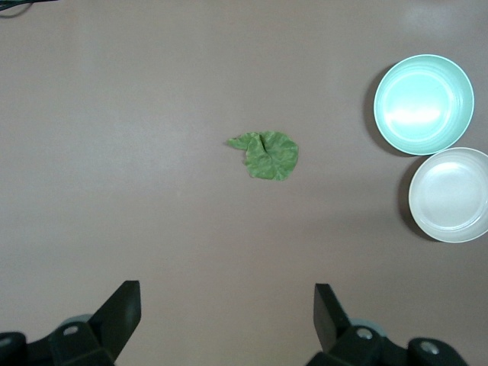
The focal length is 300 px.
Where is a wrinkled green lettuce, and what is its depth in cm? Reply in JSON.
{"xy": [267, 155], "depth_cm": 62.6}
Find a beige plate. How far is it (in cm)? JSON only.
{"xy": [451, 194], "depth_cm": 61.9}
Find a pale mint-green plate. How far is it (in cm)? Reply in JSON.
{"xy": [425, 103], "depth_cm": 60.7}
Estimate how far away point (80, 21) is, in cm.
61.6
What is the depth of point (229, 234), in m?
0.647
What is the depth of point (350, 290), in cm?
65.0
